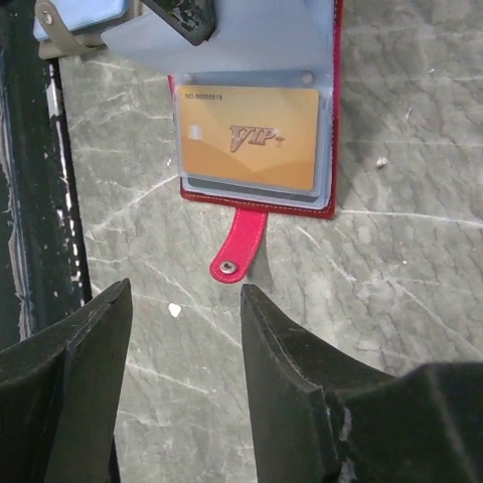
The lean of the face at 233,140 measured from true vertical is 64 degrees.
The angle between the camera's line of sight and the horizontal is 66 degrees.
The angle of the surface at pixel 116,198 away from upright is 90 degrees.
